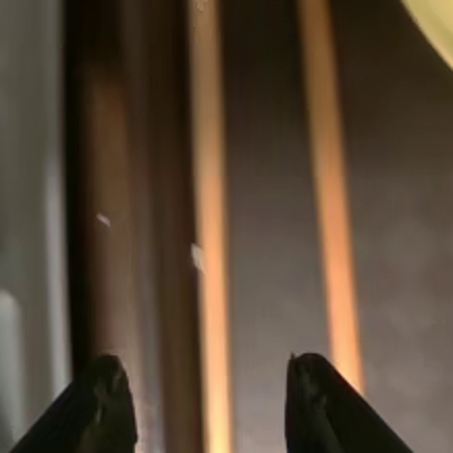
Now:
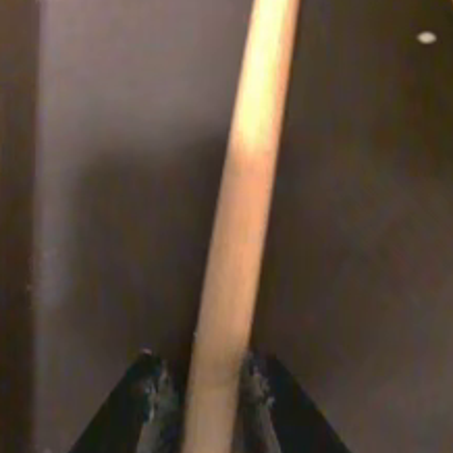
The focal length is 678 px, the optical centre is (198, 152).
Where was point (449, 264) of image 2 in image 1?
[419, 113]
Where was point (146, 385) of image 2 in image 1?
on the gripper
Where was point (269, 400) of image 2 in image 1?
on the gripper
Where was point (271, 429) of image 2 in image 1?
on the gripper
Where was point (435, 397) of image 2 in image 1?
[415, 185]
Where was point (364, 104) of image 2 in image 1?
[366, 29]
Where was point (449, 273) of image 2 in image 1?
[419, 117]
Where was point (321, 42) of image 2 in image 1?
out of view
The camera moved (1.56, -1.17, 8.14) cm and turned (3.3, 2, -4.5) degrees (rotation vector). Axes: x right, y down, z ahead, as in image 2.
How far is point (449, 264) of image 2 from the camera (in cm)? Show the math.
Match in image 1: (419, 113)
Lens distortion: small
With the camera's turn undone = (419, 113) rotated by (-3.3, -2, 4.5) degrees = (394, 169)
Disparity in y = 169 - 264 = -95 px
Pixels from centre = 169 - 152 = 17 px
Depth = (focal length · move down - pixels from centre · move ahead) / disparity = (678 · (-1.17) - 17 · 8.14) / (-95) = (-793.26 - 138.38) / (-95) = -931.64 / (-95) = 9.8 cm
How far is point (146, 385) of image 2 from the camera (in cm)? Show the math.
Match in image 1: it moves with the camera, so can't triangulate
Estimated depth ≈ 8.3 cm
